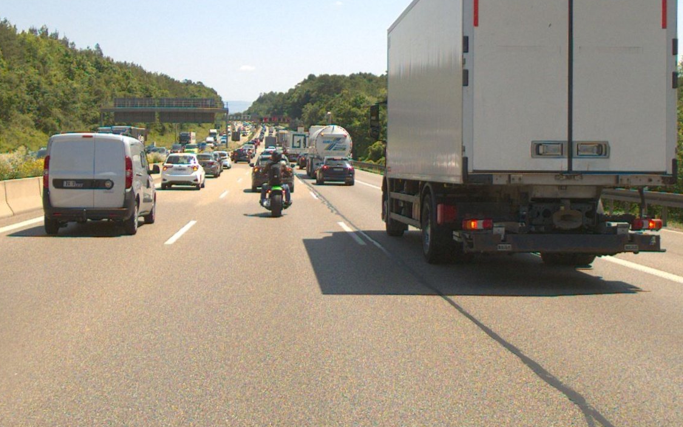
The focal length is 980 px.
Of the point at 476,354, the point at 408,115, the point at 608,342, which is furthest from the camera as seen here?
the point at 408,115

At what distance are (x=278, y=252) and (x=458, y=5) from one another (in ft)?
17.1

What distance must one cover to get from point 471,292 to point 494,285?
82 cm

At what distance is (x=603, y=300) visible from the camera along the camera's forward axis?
10769 mm

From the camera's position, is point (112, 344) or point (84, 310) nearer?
point (112, 344)

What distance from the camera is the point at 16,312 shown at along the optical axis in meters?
9.41

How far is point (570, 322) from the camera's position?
374 inches

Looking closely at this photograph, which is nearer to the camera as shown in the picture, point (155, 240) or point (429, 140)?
point (429, 140)

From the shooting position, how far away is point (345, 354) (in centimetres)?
766

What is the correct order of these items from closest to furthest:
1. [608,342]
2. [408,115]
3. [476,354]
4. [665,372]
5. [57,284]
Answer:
[665,372], [476,354], [608,342], [57,284], [408,115]

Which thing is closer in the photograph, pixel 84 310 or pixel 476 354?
pixel 476 354

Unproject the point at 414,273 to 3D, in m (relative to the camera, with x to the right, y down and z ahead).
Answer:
(0.96, 0.76, 13.18)

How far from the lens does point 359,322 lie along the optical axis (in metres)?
9.27

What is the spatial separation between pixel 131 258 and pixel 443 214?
4.70 m

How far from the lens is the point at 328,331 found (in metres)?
8.75

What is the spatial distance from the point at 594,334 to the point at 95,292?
5.41m

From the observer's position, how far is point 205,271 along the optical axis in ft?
42.8

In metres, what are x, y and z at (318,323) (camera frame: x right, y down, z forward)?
(-0.22, 0.97, 9.12)

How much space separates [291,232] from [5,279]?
8.55m

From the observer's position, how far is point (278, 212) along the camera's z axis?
2444 centimetres

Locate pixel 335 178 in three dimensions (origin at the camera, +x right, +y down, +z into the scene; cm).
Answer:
(-32, -173, 5105)

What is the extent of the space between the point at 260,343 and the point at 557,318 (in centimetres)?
310

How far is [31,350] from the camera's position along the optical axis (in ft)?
25.1
